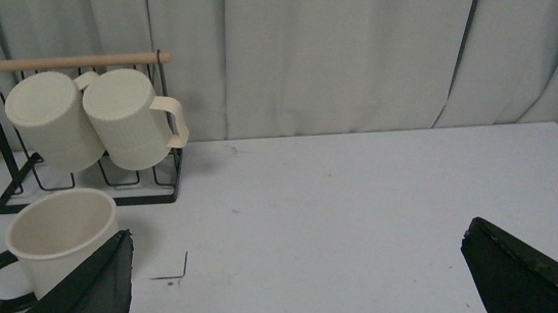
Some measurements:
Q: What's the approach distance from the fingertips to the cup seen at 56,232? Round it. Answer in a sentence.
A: Along the gripper's pointing direction, the cup seen at 56,232 lies ahead of the fingertips by 23 centimetres.
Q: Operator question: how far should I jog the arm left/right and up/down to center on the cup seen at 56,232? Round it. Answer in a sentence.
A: The in-plane displacement between the gripper axis and the cup seen at 56,232 amounts to 20 centimetres to the left and 21 centimetres down.
